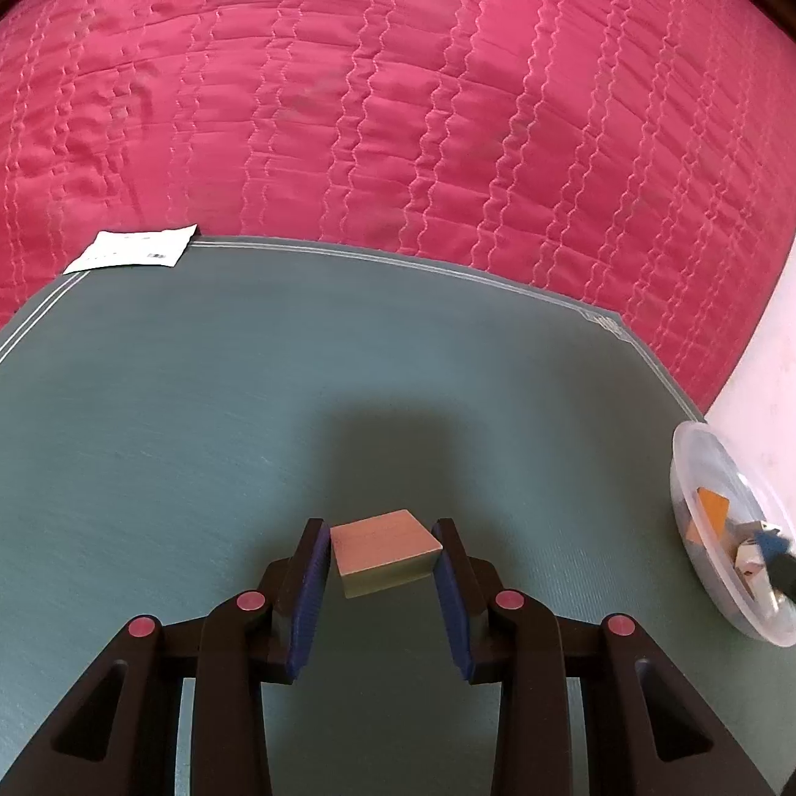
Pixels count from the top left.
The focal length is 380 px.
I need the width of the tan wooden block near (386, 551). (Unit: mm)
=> 31 millimetres.
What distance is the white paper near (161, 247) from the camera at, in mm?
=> 333 millimetres.
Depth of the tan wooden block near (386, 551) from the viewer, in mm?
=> 112 millimetres.
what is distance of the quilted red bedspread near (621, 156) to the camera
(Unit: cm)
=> 34 centimetres.
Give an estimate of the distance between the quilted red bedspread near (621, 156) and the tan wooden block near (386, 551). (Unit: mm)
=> 578 millimetres.
